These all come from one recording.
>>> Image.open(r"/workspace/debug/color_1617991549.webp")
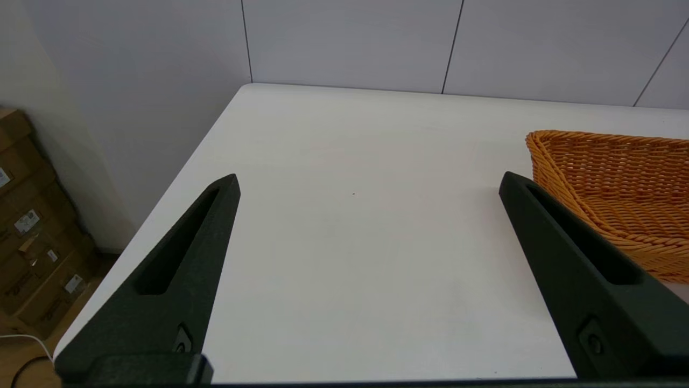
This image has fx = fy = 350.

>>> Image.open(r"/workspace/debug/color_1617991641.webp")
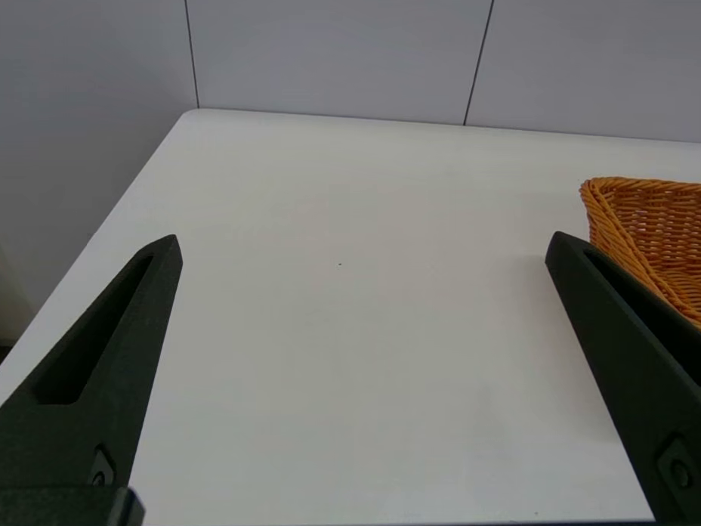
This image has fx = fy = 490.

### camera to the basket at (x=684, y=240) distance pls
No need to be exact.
46 cm.

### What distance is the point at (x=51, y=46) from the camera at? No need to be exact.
64 cm.

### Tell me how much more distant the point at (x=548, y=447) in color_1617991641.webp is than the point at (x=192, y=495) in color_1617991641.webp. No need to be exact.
5 cm.

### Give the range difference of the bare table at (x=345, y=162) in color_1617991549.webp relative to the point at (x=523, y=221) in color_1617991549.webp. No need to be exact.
39 cm.

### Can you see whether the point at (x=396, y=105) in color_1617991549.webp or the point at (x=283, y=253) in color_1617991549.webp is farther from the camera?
The point at (x=396, y=105) in color_1617991549.webp.

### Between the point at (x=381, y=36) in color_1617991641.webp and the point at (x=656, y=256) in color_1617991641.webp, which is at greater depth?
The point at (x=381, y=36) in color_1617991641.webp.

